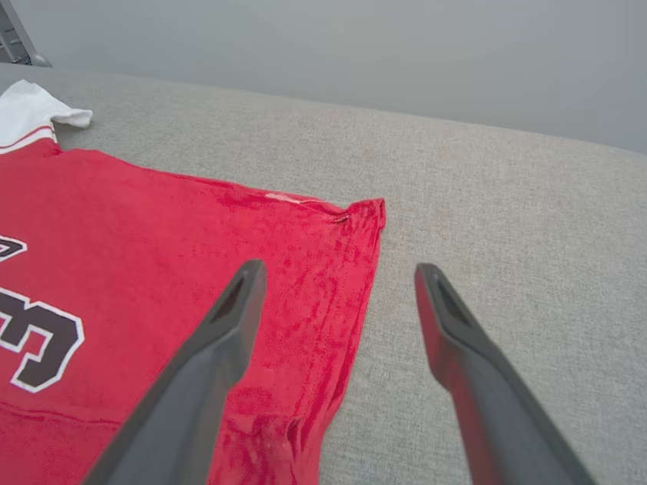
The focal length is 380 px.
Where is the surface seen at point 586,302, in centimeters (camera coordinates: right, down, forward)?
(16.6, 3.8, 23.6)

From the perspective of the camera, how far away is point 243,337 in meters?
0.086

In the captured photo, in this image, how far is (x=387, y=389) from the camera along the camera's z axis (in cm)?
20.0

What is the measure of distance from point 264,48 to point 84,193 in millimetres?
430

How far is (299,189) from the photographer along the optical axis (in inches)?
11.65

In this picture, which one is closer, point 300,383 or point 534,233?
point 300,383

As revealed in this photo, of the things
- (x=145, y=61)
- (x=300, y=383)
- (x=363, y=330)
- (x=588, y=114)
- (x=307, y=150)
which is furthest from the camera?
(x=145, y=61)

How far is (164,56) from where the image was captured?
67.2 cm

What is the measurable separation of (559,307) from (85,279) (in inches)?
11.66

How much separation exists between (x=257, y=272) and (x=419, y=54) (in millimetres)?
546

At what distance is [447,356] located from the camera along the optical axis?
0.081 meters

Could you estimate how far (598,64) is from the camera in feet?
1.592

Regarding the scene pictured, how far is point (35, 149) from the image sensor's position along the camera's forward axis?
308 mm

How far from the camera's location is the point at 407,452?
0.597ft

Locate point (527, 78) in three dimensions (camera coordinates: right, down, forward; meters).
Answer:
(0.287, -0.231, 0.525)

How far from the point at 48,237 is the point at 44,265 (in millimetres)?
25

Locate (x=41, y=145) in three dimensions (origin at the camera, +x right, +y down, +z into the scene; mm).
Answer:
(-233, -81, 307)

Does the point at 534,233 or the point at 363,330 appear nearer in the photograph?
the point at 363,330

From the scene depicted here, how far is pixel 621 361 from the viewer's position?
0.212 metres

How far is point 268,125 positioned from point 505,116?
1.318 ft

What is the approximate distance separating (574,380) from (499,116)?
47.9cm

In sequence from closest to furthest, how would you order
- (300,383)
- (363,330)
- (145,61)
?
(300,383) → (363,330) → (145,61)

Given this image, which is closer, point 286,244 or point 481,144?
point 286,244
